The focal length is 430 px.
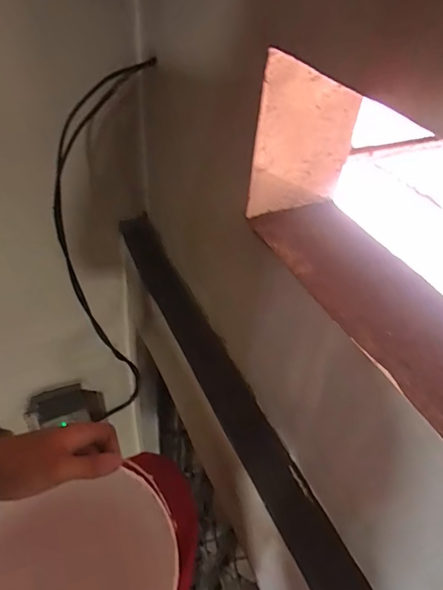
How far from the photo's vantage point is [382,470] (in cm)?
41.4

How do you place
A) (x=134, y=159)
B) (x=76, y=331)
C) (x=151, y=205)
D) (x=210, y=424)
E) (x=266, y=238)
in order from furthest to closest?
(x=76, y=331) > (x=151, y=205) > (x=134, y=159) > (x=210, y=424) > (x=266, y=238)

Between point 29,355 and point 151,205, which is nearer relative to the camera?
point 151,205

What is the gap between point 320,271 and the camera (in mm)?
484

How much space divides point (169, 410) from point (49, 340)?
417mm

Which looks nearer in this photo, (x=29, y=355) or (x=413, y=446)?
(x=413, y=446)

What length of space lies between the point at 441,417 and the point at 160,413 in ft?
3.416

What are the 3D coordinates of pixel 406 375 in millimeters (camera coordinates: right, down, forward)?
(164, 71, 380)

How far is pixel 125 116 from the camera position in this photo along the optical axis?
73.6 cm

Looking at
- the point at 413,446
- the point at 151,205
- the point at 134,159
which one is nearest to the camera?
the point at 413,446

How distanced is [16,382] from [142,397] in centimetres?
33.9

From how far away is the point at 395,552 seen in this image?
1.362 ft

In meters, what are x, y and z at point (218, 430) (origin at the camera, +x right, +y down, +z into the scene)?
(-0.004, 0.217, 0.687)

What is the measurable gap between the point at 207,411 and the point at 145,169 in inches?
18.96

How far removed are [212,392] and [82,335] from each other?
1.203 ft

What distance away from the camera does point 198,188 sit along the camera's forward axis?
933 millimetres

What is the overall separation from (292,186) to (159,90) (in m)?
0.342

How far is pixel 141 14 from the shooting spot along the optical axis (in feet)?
2.464

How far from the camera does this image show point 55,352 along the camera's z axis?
109.5 cm

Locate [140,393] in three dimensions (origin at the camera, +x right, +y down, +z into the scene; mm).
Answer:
(-232, 283, 1235)

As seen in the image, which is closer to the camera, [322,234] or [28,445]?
[28,445]

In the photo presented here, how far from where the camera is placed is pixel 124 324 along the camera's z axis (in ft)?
3.511

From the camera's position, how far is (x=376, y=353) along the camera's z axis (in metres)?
0.398
